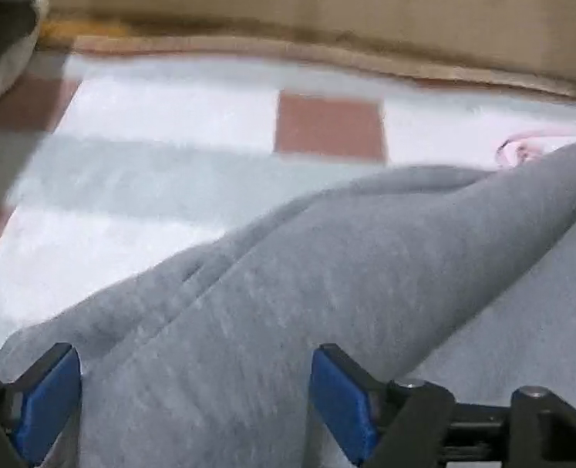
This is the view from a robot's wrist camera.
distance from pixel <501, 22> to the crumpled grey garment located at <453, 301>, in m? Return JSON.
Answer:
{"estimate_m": 0.308}
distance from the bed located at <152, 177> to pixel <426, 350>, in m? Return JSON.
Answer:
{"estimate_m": 0.205}
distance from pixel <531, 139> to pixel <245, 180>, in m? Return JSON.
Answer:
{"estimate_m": 0.225}
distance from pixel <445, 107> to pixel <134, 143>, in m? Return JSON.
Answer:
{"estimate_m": 0.229}
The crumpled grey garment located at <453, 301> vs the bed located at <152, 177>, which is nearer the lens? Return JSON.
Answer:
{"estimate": "crumpled grey garment"}
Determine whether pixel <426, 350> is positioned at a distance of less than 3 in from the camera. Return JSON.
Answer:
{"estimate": false}
